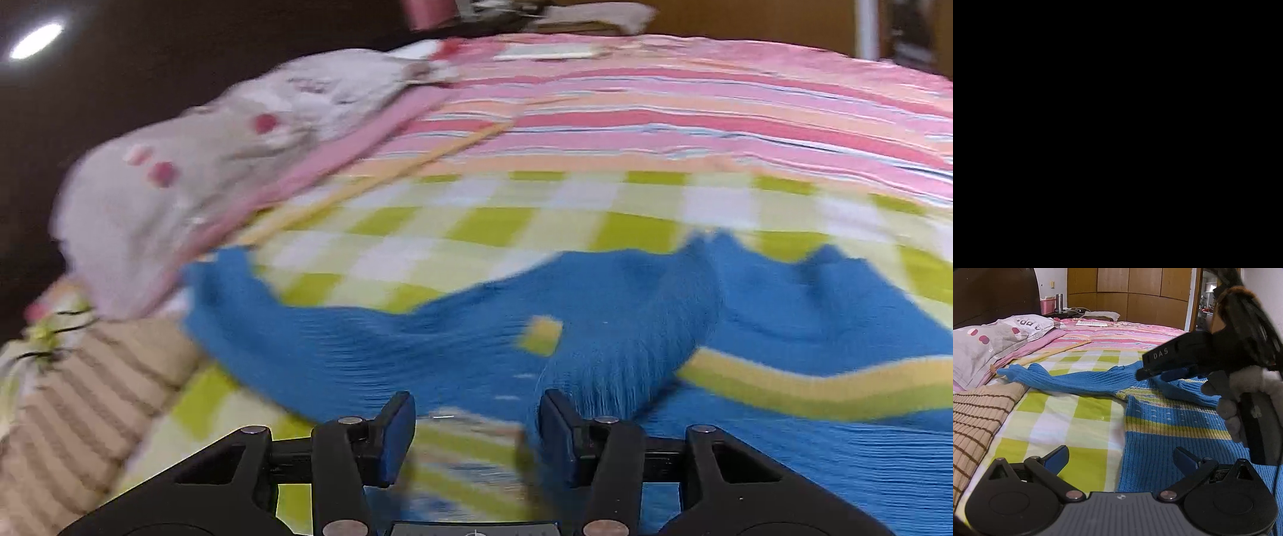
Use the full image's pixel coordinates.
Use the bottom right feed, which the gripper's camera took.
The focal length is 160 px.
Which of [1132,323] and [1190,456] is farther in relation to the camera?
[1132,323]

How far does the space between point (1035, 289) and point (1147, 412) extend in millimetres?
1378

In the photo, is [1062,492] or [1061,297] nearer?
[1062,492]

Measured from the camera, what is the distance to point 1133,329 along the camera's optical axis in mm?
850

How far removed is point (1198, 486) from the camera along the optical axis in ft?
0.21

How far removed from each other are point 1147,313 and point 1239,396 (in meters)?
2.18

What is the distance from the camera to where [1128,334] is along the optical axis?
2.431 ft

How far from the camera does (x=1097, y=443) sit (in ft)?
0.64

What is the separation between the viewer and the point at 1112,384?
0.973 feet

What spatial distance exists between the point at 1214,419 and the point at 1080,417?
0.21 meters

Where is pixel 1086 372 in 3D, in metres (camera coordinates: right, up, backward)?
(-0.065, 0.059, -0.321)

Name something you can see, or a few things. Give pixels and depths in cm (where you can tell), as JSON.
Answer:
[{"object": "dark headboard", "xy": [990, 295]}, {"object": "blue knit sweater", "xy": [1173, 428], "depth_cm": 21.5}, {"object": "grey pillow", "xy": [990, 343], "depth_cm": 34.2}, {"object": "checked bedspread", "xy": [1068, 424], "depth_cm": 21.9}, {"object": "brown striped cloth", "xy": [971, 417]}]

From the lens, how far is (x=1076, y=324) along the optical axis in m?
0.94

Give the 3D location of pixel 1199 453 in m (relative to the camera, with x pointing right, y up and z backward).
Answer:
(0.104, -0.065, -0.178)

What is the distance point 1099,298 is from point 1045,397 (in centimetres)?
210.7

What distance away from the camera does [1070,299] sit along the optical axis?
6.109ft

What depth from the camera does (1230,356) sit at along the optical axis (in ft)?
0.35

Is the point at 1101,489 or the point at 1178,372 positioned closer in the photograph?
the point at 1101,489
